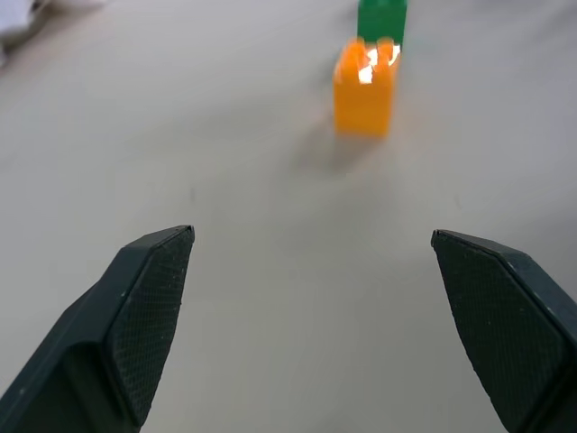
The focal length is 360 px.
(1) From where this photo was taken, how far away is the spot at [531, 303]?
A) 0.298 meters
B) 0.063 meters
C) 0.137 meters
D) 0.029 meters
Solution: B
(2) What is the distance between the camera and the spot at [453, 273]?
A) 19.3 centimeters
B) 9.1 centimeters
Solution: B
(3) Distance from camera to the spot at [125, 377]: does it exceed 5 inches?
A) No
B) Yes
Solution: A
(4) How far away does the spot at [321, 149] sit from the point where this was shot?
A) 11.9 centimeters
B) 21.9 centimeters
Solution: B
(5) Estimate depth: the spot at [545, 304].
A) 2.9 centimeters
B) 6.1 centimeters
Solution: B
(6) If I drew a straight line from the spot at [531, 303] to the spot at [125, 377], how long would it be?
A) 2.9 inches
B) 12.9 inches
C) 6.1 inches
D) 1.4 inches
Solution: A
